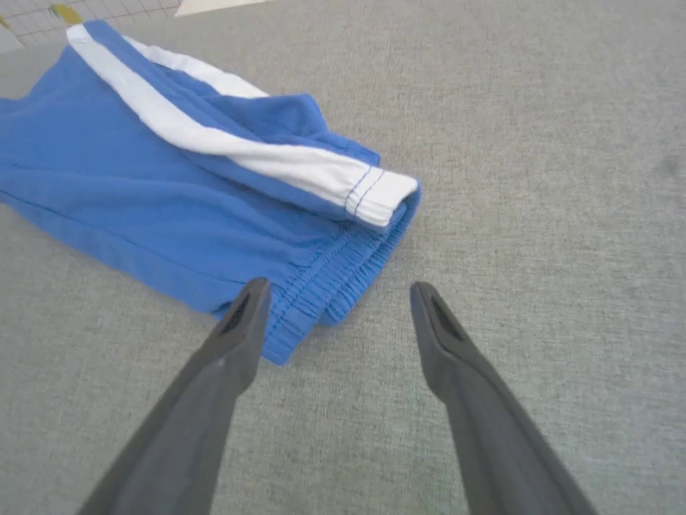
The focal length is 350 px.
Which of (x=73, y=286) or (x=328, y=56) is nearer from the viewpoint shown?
(x=73, y=286)

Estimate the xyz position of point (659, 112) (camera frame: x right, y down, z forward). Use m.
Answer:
(0.159, -0.073, 0.179)

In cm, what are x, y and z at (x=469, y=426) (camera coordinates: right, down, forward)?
(2.5, 3.3, 6.9)

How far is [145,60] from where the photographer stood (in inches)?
9.23

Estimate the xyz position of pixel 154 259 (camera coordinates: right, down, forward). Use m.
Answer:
(-0.090, 0.001, 0.165)

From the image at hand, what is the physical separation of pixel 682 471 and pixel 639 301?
0.060 meters

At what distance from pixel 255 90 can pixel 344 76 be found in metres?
0.058

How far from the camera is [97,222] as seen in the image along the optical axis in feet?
0.584

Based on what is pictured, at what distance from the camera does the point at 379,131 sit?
198mm

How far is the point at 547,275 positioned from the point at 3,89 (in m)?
0.480

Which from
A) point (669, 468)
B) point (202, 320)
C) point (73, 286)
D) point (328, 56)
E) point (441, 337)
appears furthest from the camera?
point (328, 56)

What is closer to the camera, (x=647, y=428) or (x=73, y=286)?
(x=647, y=428)

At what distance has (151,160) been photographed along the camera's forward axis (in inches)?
7.60

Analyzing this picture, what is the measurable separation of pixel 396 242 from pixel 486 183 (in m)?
0.056

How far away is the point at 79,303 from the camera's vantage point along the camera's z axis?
0.601 feet

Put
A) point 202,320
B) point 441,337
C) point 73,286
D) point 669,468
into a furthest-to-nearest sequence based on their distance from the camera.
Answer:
point 73,286 → point 202,320 → point 669,468 → point 441,337

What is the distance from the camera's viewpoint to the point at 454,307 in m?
0.151

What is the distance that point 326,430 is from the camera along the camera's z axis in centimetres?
14.1

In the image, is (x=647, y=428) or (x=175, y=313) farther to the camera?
(x=175, y=313)

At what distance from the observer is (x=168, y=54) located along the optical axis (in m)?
0.247

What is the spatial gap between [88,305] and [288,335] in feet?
0.401

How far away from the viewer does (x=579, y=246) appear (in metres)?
0.154

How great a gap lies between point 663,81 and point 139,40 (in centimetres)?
38.9
